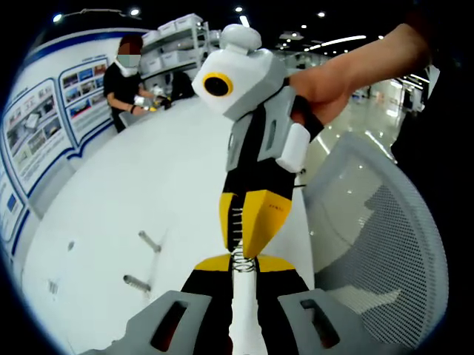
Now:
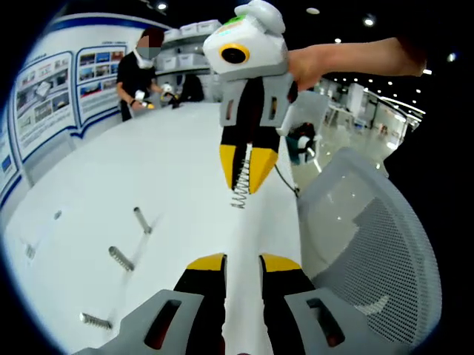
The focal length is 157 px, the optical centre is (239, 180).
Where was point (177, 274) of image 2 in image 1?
hidden
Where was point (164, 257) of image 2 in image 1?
[177, 274]
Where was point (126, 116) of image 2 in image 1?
[120, 127]
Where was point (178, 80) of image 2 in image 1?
[166, 80]
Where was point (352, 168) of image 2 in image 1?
[358, 156]
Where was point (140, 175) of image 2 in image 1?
[141, 190]
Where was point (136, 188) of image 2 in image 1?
[140, 205]
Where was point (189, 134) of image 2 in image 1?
[185, 135]
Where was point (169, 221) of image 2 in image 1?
[177, 236]
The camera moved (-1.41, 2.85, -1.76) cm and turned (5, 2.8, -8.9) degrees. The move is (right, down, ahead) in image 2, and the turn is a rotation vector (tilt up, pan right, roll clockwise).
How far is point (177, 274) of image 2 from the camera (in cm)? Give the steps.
Match in image 1: hidden, so can't triangulate
Estimated depth ≈ 18.1 cm
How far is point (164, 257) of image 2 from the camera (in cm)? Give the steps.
Match in image 1: (177, 274)
Lens distortion: too large to triangulate
Estimated depth ≈ 20.1 cm
